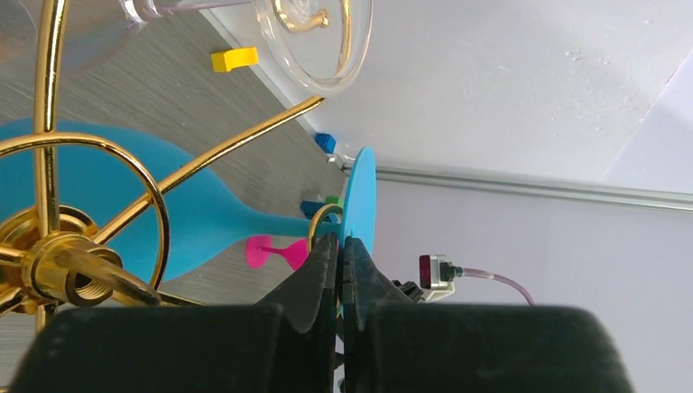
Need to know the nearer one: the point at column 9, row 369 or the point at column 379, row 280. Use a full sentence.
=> Comparing how far the point at column 9, row 369 and the point at column 379, row 280 are from the camera, the nearer is the point at column 379, row 280.
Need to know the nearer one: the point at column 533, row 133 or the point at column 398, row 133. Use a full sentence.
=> Comparing how far the point at column 533, row 133 and the point at column 398, row 133 are from the camera, the nearer is the point at column 533, row 133.
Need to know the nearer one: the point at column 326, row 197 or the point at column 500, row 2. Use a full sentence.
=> Comparing how far the point at column 326, row 197 and the point at column 500, row 2 are from the camera, the nearer is the point at column 500, row 2.
